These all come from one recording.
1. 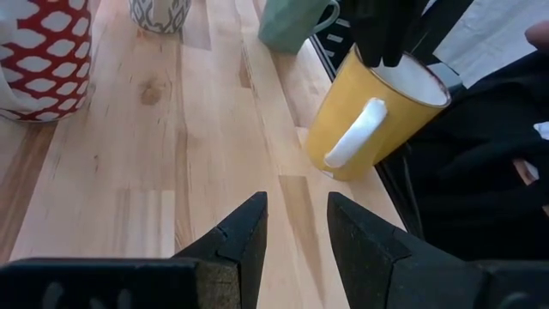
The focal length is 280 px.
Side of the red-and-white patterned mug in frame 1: left.
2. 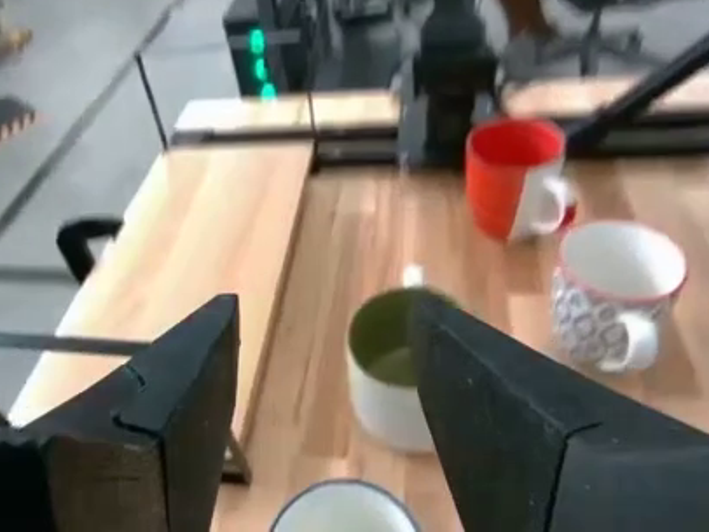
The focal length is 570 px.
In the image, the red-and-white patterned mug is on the right.
